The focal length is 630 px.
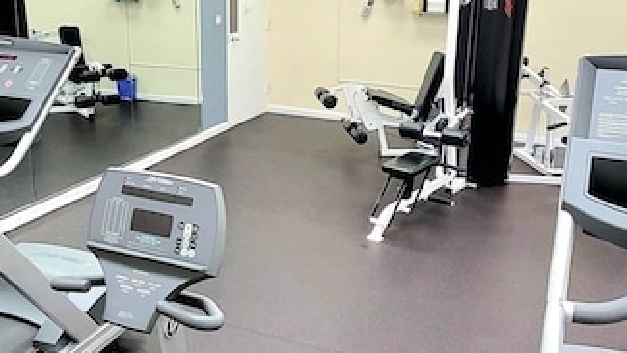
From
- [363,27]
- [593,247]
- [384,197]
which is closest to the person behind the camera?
[593,247]

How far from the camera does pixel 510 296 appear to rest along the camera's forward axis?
3493 mm

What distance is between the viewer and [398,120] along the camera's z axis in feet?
16.7

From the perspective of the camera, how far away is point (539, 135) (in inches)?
258

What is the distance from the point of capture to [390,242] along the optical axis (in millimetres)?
4160

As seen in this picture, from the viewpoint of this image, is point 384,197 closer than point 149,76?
Yes

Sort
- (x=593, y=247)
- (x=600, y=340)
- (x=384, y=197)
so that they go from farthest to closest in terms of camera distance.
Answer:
(x=384, y=197), (x=593, y=247), (x=600, y=340)

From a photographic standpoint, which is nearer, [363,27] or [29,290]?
[29,290]

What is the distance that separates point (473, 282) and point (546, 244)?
820 mm

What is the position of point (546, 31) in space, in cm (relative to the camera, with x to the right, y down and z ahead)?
(235, -146, 633)

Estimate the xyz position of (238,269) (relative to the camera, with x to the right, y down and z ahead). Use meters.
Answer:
(-0.44, 0.53, 3.69)

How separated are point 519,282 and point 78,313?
2.40 meters

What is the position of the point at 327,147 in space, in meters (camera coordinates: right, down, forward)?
(0.13, -0.29, 6.22)

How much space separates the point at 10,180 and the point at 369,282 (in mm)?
2733

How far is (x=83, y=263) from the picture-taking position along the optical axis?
2864 millimetres

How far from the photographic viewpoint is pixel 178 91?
6.03 m

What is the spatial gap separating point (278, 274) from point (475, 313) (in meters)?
1.10

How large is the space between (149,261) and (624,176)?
3.62 ft

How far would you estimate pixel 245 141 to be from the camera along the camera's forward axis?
6.32 meters

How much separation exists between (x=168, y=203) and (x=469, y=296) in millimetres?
2387

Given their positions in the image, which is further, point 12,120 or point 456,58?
point 456,58

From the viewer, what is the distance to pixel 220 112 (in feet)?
21.6

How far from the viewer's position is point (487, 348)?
9.84 feet
